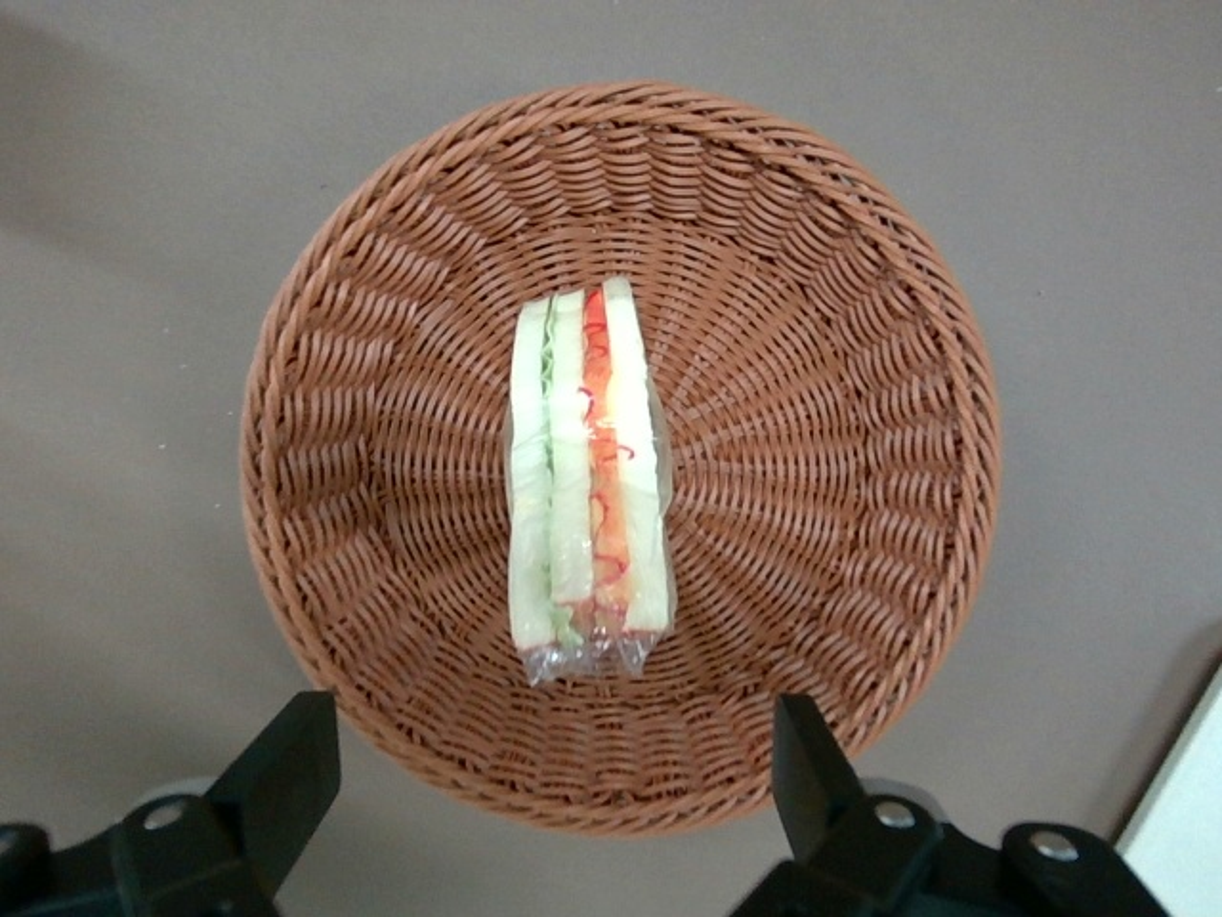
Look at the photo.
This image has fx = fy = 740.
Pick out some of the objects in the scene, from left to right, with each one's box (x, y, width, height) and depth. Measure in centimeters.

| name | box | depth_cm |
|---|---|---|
| brown wicker basket | [242, 84, 757, 751] | 32.1 |
| wrapped sandwich | [508, 277, 168, 407] | 22.0 |

